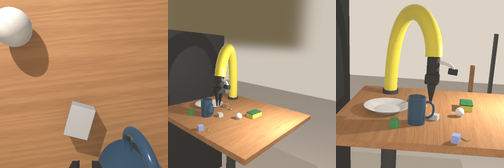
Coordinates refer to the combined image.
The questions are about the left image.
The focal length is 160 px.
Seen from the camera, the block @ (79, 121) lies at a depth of 7.0 in.
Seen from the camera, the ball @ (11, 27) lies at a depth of 5.9 in.
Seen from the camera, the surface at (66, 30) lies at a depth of 7.5 in.
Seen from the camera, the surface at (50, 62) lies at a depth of 7.6 in.
